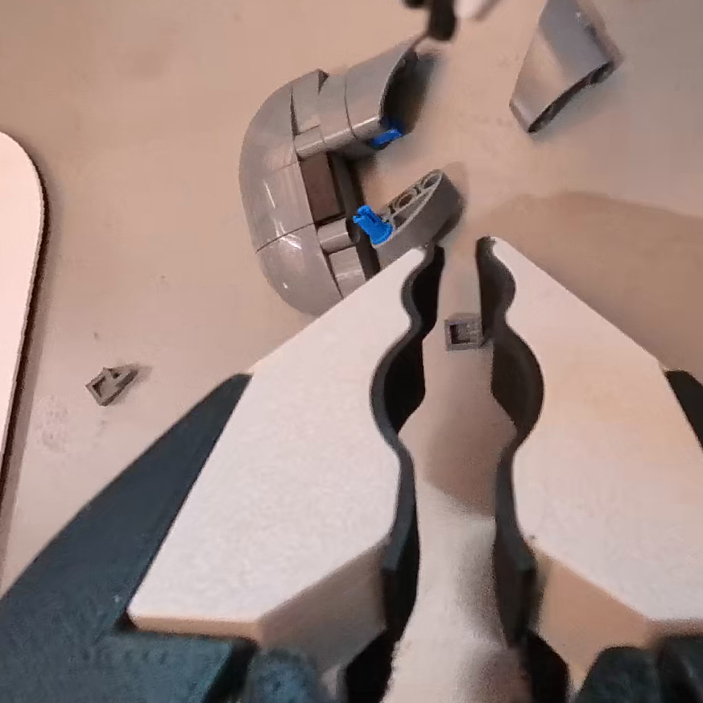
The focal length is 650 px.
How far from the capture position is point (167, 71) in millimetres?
200

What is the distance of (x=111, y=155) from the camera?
21.0 centimetres

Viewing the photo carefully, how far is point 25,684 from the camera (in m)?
0.066

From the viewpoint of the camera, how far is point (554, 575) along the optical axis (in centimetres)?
6.6

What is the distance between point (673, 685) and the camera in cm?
5.7

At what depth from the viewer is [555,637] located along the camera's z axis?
71mm

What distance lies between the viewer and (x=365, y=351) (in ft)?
0.328

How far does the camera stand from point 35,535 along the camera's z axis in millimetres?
226

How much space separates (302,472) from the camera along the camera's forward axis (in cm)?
8.2
